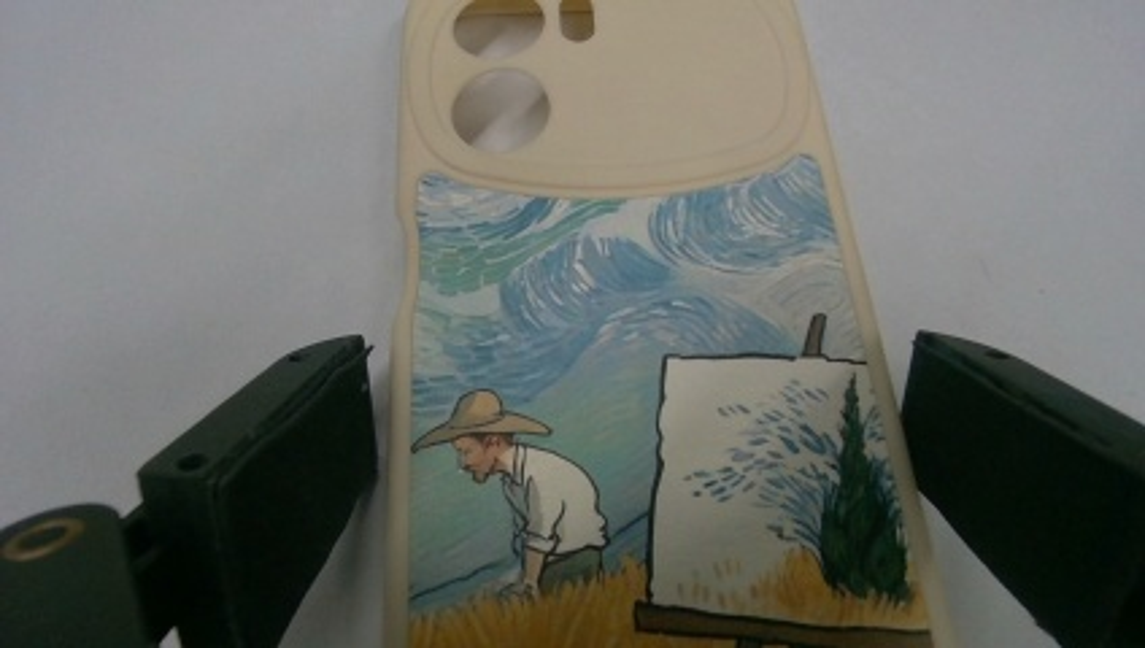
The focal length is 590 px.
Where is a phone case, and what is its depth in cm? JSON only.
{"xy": [654, 495], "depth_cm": 8.5}
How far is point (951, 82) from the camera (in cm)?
12.9
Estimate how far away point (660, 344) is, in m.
0.093
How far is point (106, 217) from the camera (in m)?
0.113
